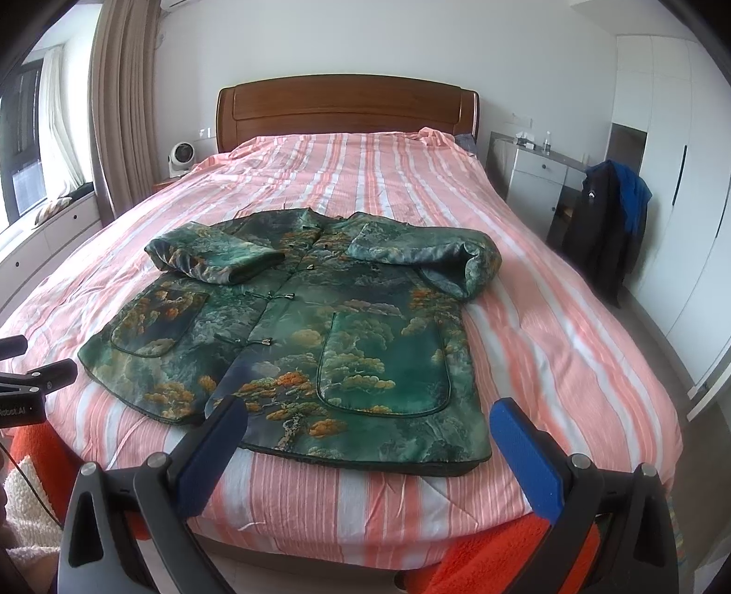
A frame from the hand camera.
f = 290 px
- pixel column 474, row 81 distance to camera: 157.4 cm.
- pixel column 381, row 447–pixel column 321, row 350 distance: 13.2 cm.
- depth of pixel column 381, row 447: 22.7 cm.
